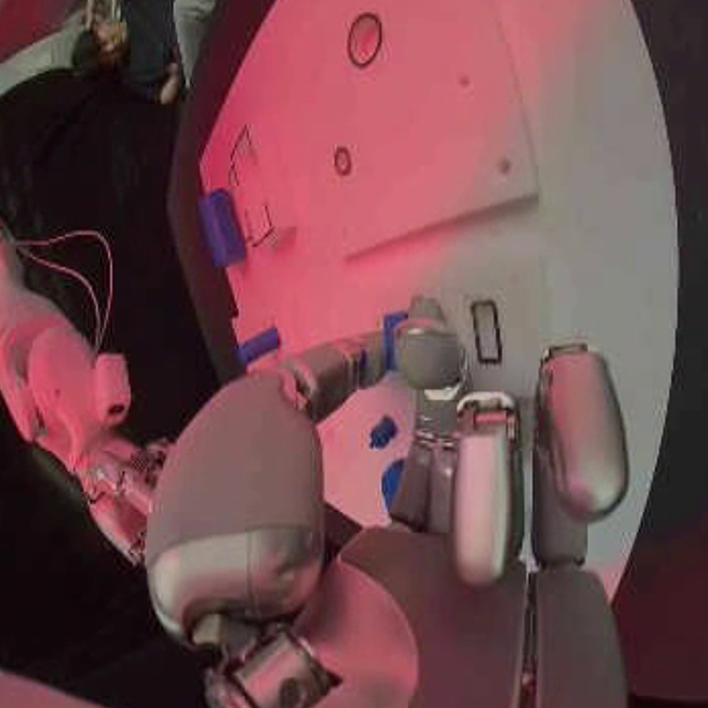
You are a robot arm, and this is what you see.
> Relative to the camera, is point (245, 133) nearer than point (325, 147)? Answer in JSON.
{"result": false}
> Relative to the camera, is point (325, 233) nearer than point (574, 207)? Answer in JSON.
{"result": false}
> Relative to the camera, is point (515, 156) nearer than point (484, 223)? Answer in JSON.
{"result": true}
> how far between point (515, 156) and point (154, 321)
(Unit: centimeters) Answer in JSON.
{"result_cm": 66.9}
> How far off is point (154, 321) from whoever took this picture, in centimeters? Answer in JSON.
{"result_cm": 52.3}
